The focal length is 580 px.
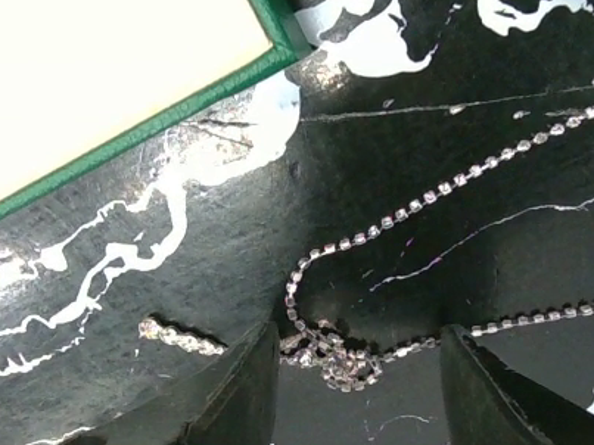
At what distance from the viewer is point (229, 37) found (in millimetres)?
127

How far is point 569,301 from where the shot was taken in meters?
0.140

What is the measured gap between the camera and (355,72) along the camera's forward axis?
130 millimetres

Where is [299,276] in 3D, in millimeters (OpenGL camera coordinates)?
(1, -14, -148)

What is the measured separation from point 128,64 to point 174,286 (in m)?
0.056

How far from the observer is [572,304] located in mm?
140

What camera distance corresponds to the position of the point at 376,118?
5.22 inches

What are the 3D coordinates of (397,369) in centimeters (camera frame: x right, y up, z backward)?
(2.7, -4.0, -15.4)

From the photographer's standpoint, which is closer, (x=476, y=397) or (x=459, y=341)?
(x=476, y=397)

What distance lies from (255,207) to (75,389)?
79mm

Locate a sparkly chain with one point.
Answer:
(476,173)

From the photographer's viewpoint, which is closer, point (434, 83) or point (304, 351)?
point (434, 83)

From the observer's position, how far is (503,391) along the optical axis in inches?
3.63

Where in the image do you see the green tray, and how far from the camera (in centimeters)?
(109,145), 12.0 centimeters

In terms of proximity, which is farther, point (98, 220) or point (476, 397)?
point (98, 220)

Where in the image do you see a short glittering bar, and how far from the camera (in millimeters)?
(174,332), 158 millimeters

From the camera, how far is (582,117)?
12.5cm

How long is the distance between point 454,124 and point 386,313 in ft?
0.168

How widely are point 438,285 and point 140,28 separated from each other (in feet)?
0.296

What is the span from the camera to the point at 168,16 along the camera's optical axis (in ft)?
0.419
